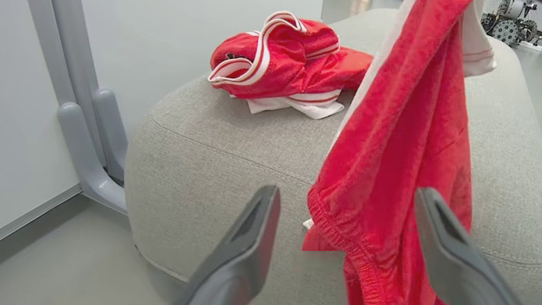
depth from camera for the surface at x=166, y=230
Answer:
About 46.9 cm from the camera.
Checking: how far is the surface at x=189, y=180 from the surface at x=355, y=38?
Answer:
Around 49.2 cm.
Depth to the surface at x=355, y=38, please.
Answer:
The depth is 72.2 cm.
